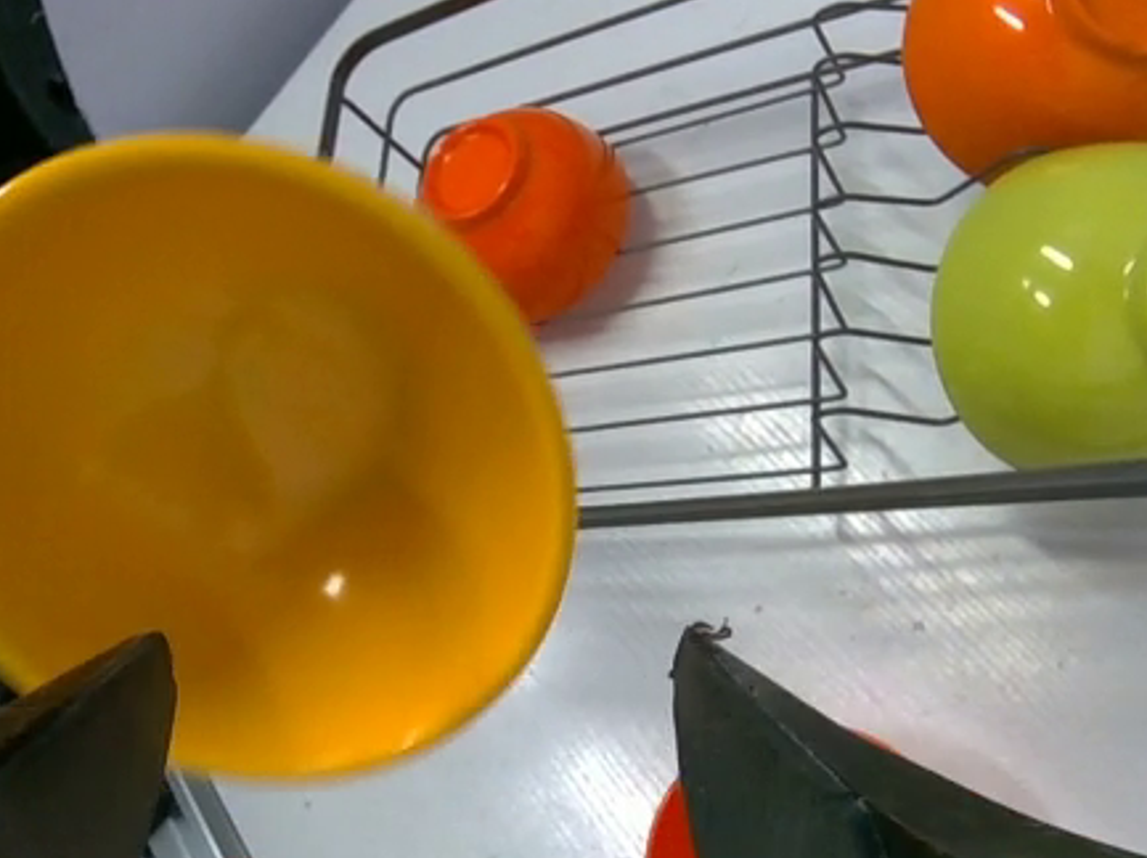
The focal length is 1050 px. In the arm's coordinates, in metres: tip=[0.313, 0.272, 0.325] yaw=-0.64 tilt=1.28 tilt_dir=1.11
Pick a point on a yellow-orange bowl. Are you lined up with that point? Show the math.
Yellow-orange bowl: at (237, 406)
Going straight down, the gripper lands at: (520, 696)
Offset right in the picture ≈ -0.040 m
Offset up in the picture ≈ 0.052 m
Picture right, in the arm's axes = (cos(yaw), sin(yaw)) = (cos(-0.64), sin(-0.64)) = (0.802, -0.597)
Picture up, in the arm's axes = (-sin(yaw), cos(yaw)) = (0.597, 0.802)
Move = offset right * picture right + offset up * picture up = -0.040 * (0.802, -0.597) + 0.052 * (0.597, 0.802) = (-0.001, 0.066) m
Target = tip + move = (0.313, 0.272) + (-0.001, 0.066) = (0.312, 0.338) m
Length of the move = sqrt((-0.001)^2 + 0.066^2) = 0.066 m
Lined up (within 0.02 m)? 0.066 >= 0.02, so no
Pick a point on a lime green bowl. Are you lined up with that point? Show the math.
Lime green bowl: at (1108, 287)
Going straight down, the gripper lands at: (520, 696)
Offset right in the picture ≈ 0.106 m
Offset up in the picture ≈ 0.135 m
Picture right, in the arm's axes = (cos(yaw), sin(yaw)) = (cos(-0.64), sin(-0.64)) = (0.802, -0.597)
Picture up, in the arm's axes = (-sin(yaw), cos(yaw)) = (0.597, 0.802)
Move = offset right * picture right + offset up * picture up = 0.106 * (0.802, -0.597) + 0.135 * (0.597, 0.802) = (0.166, 0.045) m
Target = tip + move = (0.313, 0.272) + (0.166, 0.045) = (0.479, 0.317) m
Length of the move = sqrt(0.166^2 + 0.045^2) = 0.172 m
Lined up (within 0.02 m)? 0.172 >= 0.02, so no
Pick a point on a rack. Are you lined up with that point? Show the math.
Rack: at (743, 377)
Going straight down, the gripper lands at: (520, 696)
Offset right in the picture ≈ -0.031 m (as if seen from straight overhead; perspective puts the point's pixel right of the landing spot)
Offset up in the picture ≈ 0.196 m
Picture right, in the arm's axes = (cos(yaw), sin(yaw)) = (cos(-0.64), sin(-0.64)) = (0.802, -0.597)
Picture up, in the arm's axes = (-sin(yaw), cos(yaw)) = (0.597, 0.802)
Move = offset right * picture right + offset up * picture up = -0.031 * (0.802, -0.597) + 0.196 * (0.597, 0.802) = (0.092, 0.176) m
Target = tip + move = (0.313, 0.272) + (0.092, 0.176) = (0.405, 0.448) m
Length of the move = sqrt(0.092^2 + 0.176^2) = 0.199 m
Lined up (within 0.02 m)? 0.199 >= 0.02, so no
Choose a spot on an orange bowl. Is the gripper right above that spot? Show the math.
Orange bowl: at (520, 181)
Going straight down, the gripper lands at: (520, 696)
Offset right in the picture ≈ -0.101 m
Offset up in the picture ≈ 0.280 m
Picture right, in the arm's axes = (cos(yaw), sin(yaw)) = (cos(-0.64), sin(-0.64)) = (0.802, -0.597)
Picture up, in the arm's axes = (-sin(yaw), cos(yaw)) = (0.597, 0.802)
Move = offset right * picture right + offset up * picture up = -0.101 * (0.802, -0.597) + 0.280 * (0.597, 0.802) = (0.086, 0.285) m
Target = tip + move = (0.313, 0.272) + (0.086, 0.285) = (0.399, 0.557) m
Length of the move = sqrt(0.086^2 + 0.285^2) = 0.298 m
Lined up (within 0.02 m)? 0.298 >= 0.02, so no
